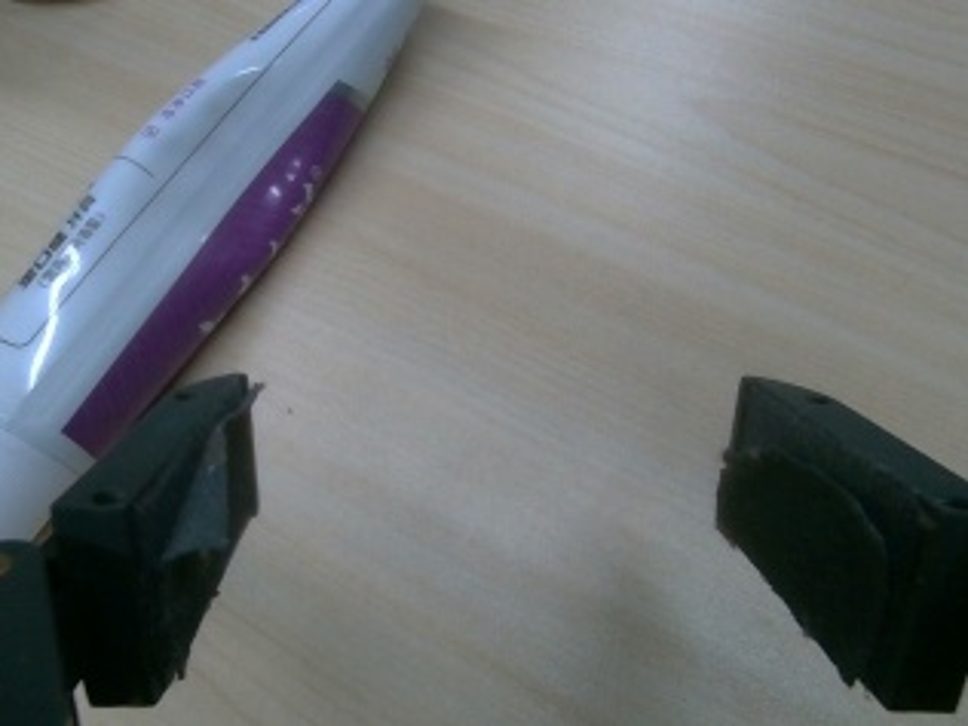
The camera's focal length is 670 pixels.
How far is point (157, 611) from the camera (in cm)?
6.6
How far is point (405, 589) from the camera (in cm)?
12.6
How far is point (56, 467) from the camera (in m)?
0.116
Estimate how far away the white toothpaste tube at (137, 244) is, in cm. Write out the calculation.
True span ≈ 3.5 cm
Edges: (84, 199), (221, 316)
Span in the image = √((221 - 84)² + (316 - 199)²) = 180 px
Distance = focal length × true span / span in the image = 670 × 3.5 / 180 = 13.0 cm
